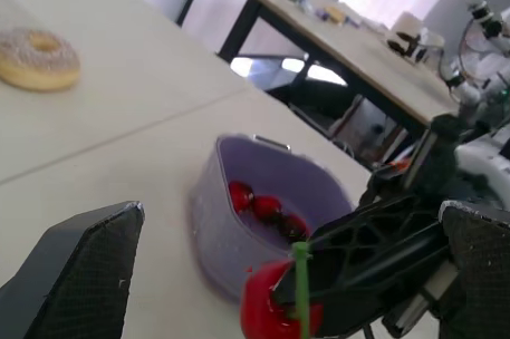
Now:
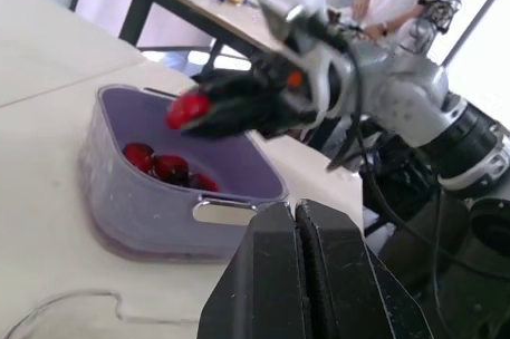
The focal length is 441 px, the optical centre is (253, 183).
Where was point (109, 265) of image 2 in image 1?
[208, 303]
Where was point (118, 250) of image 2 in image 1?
[217, 288]
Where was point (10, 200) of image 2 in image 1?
hidden
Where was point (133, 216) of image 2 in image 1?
[237, 266]
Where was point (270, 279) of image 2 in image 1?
on the gripper
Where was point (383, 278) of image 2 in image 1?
on the gripper
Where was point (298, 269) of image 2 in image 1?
on the gripper
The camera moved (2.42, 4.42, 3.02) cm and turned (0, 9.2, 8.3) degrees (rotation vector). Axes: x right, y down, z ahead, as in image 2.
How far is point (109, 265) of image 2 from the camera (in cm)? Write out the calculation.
In image 1: (208, 303)
Lens distortion: small
With the camera's turn undone = (208, 303) rotated by (0, -9.2, -8.3) degrees = (153, 317)
Parallax in y = 317 − 265 = 52 px
Pixels from centre = 317 − 183 = 134 px
Depth = (focal length × move down − pixels from centre × move ahead) / parallax = (441 × 4.42 − 134 × 3.02) / 52 = (1949.22 − 404.68) / 52 = 1544.54 / 52 = 29.7 cm
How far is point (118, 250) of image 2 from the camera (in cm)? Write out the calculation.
In image 1: (217, 288)
Lens distortion: small
With the camera's turn undone = (217, 288) rotated by (0, -9.2, -8.3) degrees = (161, 300)
Parallax in y = 300 − 250 = 50 px
Pixels from centre = 300 − 183 = 117 px
Depth = (focal length × move down − pixels from centre × move ahead) / parallax = (441 × 4.42 − 117 × 3.02) / 50 = (1949.22 − 353.34) / 50 = 1595.88 / 50 = 31.9 cm
